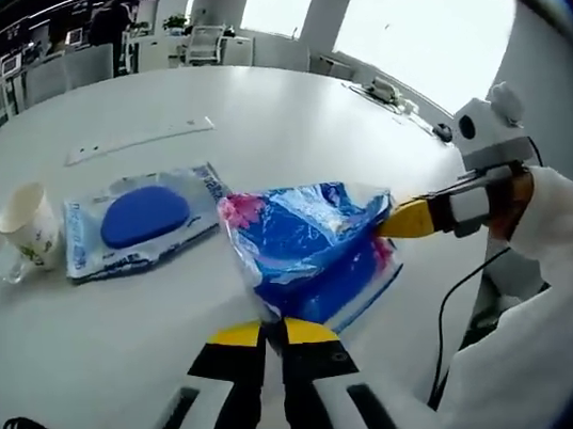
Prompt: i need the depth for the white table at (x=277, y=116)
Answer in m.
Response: 0.511

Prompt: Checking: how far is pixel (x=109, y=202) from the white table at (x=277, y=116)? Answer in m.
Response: 0.421

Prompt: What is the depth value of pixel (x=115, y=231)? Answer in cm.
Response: 19.0

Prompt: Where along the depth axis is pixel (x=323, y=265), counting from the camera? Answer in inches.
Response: 5.2

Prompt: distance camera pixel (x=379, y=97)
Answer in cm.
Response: 120.2

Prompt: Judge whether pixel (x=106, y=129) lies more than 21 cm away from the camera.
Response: Yes

